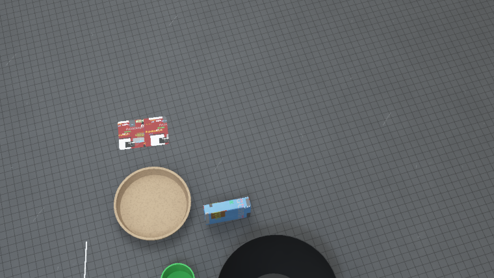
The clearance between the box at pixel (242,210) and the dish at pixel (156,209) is 2.3 centimetres.
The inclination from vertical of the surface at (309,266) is 30°.
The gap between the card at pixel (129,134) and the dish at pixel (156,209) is 5.0 centimetres.
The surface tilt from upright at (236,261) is 20°.
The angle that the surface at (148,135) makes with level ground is 0°.
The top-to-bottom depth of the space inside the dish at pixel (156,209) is 1.7 centimetres.
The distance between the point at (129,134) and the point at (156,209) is 15.0 centimetres.
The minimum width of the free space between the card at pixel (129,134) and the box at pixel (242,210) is 14.5 centimetres.
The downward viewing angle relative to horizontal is 65°.
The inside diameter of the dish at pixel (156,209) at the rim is 11.9 centimetres.
